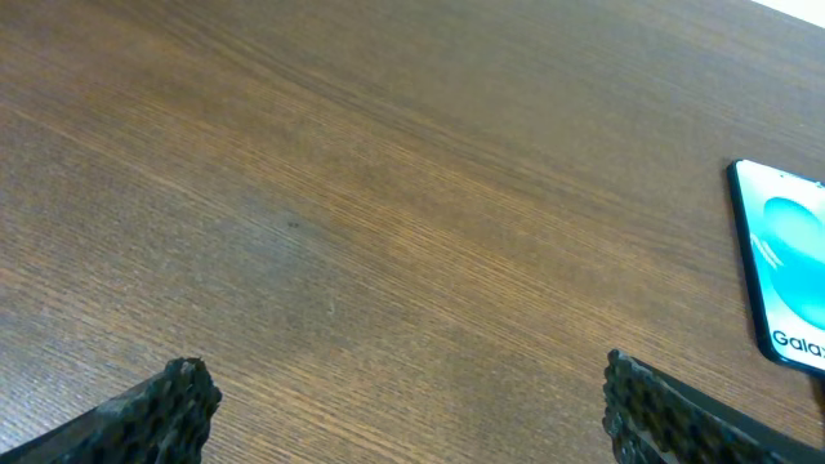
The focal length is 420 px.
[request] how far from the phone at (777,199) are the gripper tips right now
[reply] 13.0 inches
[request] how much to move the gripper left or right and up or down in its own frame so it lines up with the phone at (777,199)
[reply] right 10.2 inches / down 1.4 inches
